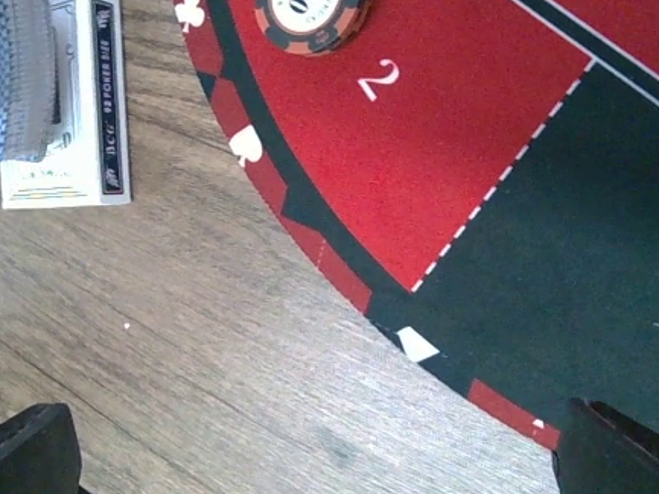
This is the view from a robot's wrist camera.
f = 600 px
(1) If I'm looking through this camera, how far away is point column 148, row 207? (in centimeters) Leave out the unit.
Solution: 25.0
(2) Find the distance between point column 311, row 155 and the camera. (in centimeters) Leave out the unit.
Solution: 20.9
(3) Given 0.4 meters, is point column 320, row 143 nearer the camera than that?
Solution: Yes.
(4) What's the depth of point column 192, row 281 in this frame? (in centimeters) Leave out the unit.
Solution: 24.3
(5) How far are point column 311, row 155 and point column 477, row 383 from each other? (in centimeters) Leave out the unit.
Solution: 9.4
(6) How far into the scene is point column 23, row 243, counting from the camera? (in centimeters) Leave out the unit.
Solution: 29.1
